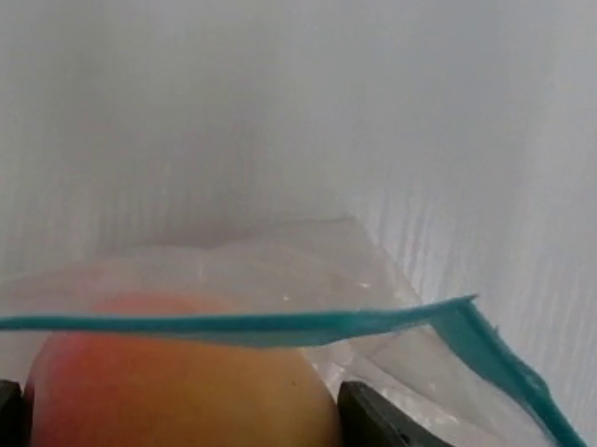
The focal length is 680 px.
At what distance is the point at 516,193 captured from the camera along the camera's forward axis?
0.22 metres

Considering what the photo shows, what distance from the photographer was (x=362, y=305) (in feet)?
0.69

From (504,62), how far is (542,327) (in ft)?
0.27

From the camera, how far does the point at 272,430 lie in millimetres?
114

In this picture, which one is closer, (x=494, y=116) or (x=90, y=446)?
(x=90, y=446)

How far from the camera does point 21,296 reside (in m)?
0.20

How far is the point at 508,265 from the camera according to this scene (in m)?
0.22

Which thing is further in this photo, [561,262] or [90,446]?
[561,262]

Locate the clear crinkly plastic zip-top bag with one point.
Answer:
(382, 356)

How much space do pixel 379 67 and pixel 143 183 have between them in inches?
3.07

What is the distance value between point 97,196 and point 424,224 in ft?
0.33

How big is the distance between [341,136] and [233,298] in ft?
0.19

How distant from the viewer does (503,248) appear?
0.22 meters

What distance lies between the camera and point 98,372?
11.4cm

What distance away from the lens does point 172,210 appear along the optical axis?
0.20 metres

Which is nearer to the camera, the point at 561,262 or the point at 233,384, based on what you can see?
the point at 233,384

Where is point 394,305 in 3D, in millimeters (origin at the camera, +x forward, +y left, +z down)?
(211, -29, 25)

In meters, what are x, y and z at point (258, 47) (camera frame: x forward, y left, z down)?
(0.206, 0.012, -0.052)
